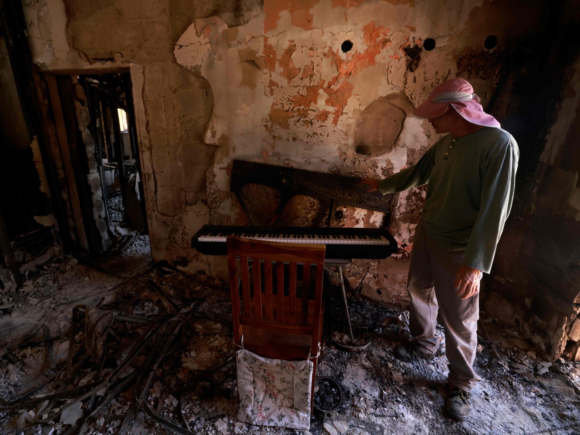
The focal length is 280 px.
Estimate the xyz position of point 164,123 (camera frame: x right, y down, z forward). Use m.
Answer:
(-1.37, -1.02, 3.01)

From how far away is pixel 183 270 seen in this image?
3565mm

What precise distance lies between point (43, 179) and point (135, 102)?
1.75 m

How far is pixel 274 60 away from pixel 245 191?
1.30 meters

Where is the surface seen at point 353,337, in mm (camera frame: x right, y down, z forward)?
(566, 1086, 2583)

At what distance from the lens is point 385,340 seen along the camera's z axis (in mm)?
2638

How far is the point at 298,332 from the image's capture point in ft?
5.32

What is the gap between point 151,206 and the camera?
10.9 feet

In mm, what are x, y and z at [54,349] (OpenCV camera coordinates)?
(-2032, 1137, 2325)

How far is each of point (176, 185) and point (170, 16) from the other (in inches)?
66.3

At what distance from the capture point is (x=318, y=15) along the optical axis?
2.50 meters

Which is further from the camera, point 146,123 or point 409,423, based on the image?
point 146,123

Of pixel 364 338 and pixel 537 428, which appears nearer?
pixel 537 428

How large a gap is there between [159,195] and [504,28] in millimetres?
3653

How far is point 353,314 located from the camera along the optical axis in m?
2.95

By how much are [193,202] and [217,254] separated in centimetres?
120

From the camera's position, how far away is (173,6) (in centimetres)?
269

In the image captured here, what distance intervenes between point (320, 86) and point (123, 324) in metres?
2.87

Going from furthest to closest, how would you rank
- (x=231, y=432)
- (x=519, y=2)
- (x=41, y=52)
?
(x=41, y=52), (x=519, y=2), (x=231, y=432)

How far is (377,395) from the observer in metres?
2.09

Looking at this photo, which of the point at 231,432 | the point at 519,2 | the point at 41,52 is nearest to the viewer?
the point at 231,432

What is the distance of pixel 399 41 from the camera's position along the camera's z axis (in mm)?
2508

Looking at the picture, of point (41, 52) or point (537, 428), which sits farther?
point (41, 52)
